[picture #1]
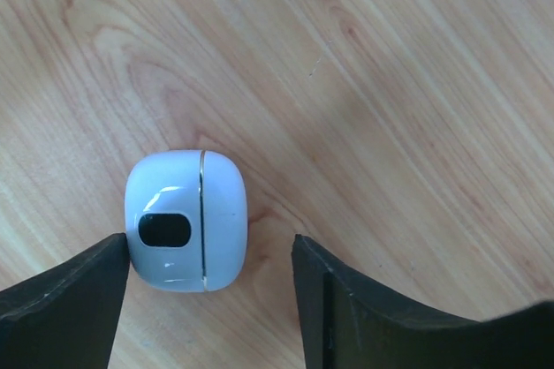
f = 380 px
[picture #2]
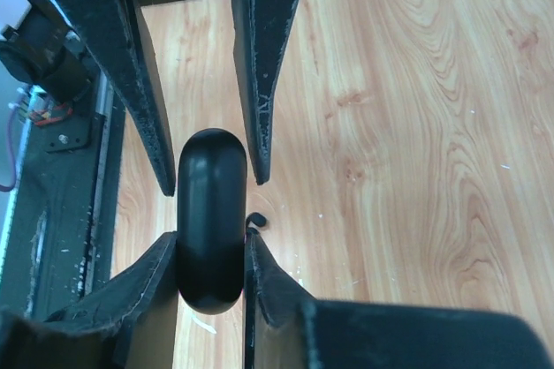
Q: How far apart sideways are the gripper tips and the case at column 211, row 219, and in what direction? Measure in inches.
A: 0.1 right
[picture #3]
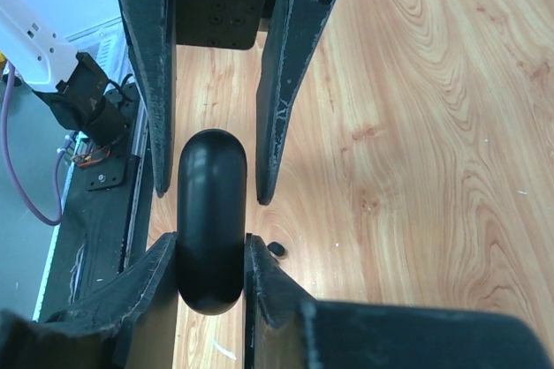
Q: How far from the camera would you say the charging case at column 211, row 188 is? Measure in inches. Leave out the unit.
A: 5.0
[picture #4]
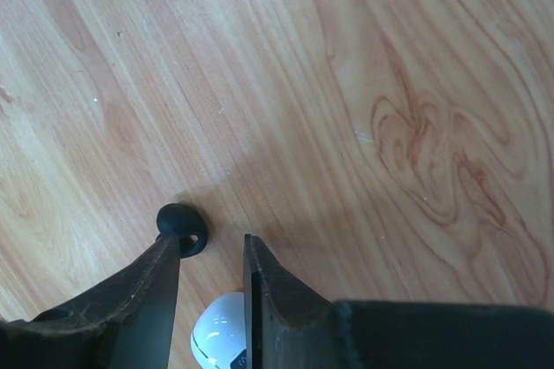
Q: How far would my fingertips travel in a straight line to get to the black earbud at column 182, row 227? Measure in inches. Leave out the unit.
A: 0.6
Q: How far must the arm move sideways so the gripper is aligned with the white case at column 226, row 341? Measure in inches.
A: 0.3 right
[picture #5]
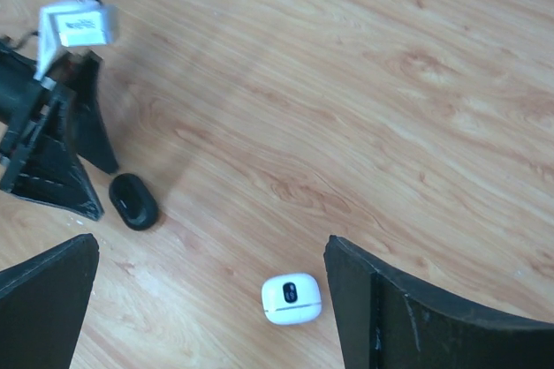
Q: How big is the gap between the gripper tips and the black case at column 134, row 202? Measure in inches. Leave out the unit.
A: 10.1
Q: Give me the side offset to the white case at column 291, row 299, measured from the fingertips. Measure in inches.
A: 2.8 right
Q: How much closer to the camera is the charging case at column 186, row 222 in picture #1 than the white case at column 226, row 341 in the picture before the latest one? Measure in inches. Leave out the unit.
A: 0.9
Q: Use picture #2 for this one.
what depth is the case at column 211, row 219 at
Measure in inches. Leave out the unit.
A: 4.9
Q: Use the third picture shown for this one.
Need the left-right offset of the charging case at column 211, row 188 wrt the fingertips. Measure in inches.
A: 0.1 right
